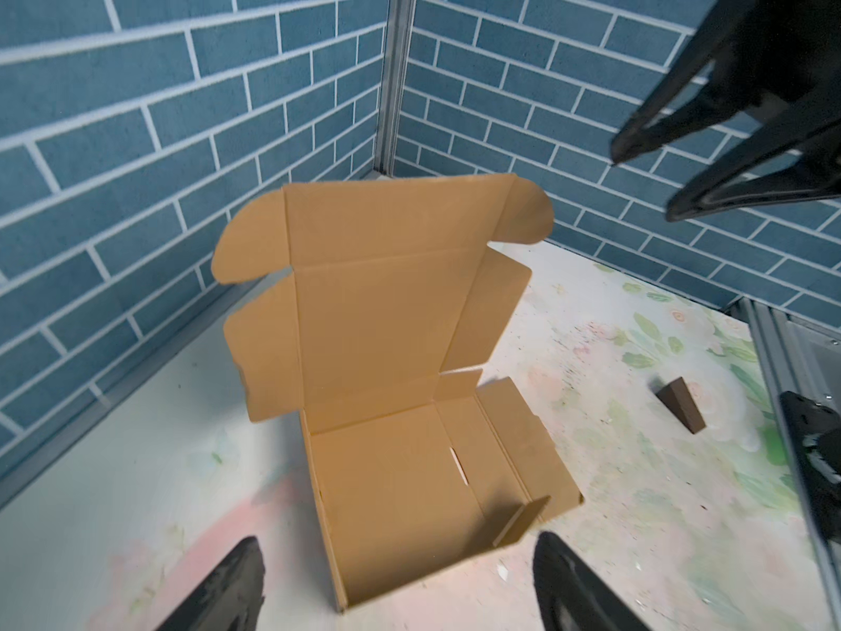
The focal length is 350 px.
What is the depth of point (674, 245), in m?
0.64
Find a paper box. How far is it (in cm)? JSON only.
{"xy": [435, 465], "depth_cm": 36.5}
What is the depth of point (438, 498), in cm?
34.6
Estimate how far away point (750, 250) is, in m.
0.59
